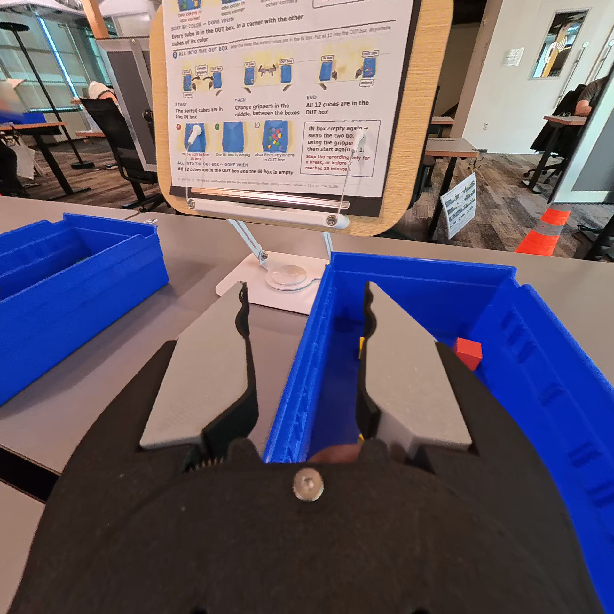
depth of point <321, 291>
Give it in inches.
Estimated at 10 in.
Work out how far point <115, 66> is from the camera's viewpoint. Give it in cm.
68 cm from the camera.
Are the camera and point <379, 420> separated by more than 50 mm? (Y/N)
Y
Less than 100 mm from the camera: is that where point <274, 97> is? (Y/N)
N
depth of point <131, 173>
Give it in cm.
Its depth is about 259 cm.
